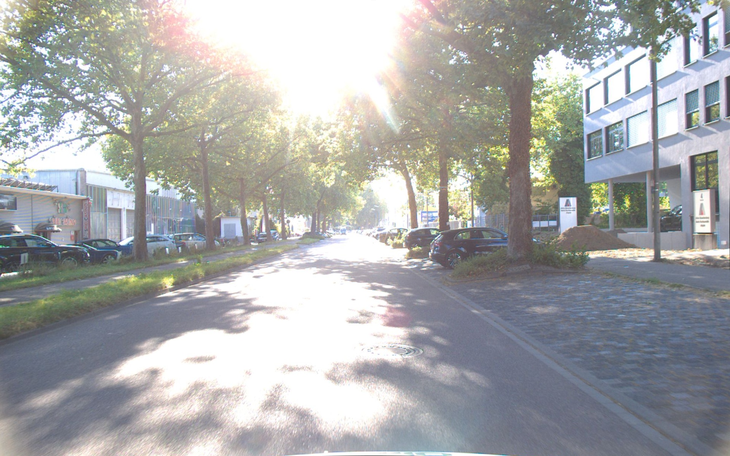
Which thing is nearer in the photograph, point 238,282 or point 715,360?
point 715,360

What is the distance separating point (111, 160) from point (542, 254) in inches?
1242

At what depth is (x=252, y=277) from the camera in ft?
65.1

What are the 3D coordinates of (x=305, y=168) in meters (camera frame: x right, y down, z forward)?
(-6.62, -5.39, 62.32)

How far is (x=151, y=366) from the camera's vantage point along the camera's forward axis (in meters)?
6.89

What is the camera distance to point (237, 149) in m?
45.0

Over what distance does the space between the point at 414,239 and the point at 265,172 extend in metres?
30.4

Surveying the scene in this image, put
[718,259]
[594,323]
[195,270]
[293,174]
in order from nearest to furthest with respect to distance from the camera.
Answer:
1. [594,323]
2. [718,259]
3. [195,270]
4. [293,174]

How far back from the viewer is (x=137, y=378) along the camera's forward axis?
21.3ft

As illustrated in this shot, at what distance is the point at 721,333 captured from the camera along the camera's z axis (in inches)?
309

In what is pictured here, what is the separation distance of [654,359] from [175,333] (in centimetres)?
651

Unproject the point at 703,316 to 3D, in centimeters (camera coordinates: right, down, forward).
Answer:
(489, 130, 904)

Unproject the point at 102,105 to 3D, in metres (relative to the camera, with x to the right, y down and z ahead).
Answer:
(-12.78, -5.40, 29.25)

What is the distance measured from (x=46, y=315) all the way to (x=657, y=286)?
38.6 feet

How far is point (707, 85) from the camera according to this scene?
31.4 metres

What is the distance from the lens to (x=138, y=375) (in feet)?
21.7

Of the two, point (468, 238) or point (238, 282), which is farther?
point (468, 238)

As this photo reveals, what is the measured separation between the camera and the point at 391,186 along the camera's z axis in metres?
52.8

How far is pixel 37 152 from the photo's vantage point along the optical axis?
28.1 m

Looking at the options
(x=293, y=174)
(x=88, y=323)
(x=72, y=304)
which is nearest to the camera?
(x=88, y=323)

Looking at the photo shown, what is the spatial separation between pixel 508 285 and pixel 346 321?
626cm

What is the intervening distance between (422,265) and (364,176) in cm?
1766

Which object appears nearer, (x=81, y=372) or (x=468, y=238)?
(x=81, y=372)
